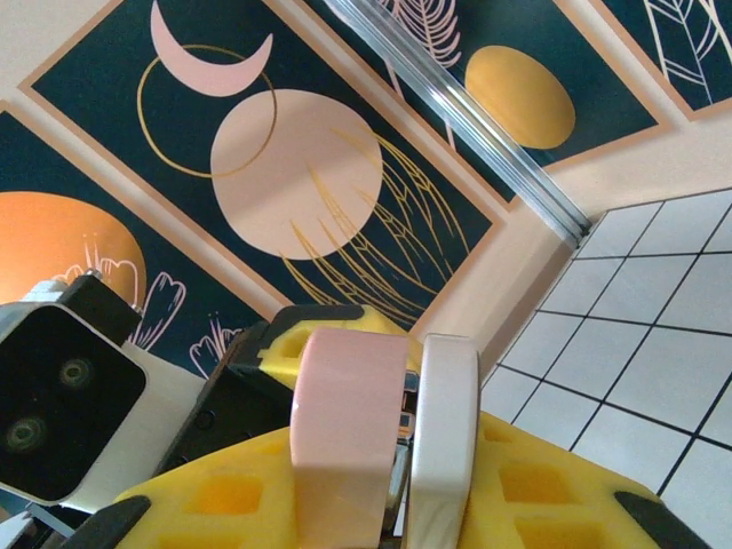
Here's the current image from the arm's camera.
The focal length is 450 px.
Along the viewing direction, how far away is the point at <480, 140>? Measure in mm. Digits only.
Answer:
723
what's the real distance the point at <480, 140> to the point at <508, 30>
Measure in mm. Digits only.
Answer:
190
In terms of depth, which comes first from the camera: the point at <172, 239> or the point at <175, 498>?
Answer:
point at <175, 498>
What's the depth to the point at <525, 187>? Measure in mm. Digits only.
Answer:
743
